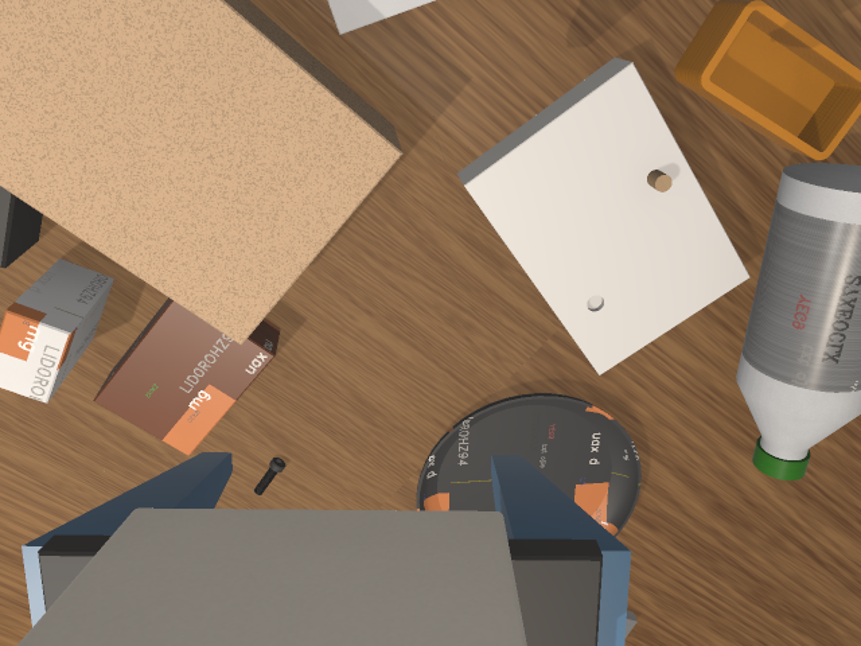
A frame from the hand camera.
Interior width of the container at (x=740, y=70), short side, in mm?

35

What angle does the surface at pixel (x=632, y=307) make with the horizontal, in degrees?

0

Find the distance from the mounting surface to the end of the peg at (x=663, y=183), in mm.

11

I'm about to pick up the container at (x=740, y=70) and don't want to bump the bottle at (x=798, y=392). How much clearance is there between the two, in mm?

8

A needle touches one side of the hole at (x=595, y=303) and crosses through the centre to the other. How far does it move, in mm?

10

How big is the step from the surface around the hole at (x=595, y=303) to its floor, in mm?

4

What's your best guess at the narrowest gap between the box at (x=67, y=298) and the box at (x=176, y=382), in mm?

18

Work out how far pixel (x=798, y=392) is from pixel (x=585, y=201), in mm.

155

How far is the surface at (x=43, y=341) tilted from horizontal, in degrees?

0

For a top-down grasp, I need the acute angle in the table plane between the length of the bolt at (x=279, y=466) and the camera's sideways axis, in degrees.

55

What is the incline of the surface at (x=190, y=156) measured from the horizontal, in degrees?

0

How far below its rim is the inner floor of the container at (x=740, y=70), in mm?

27

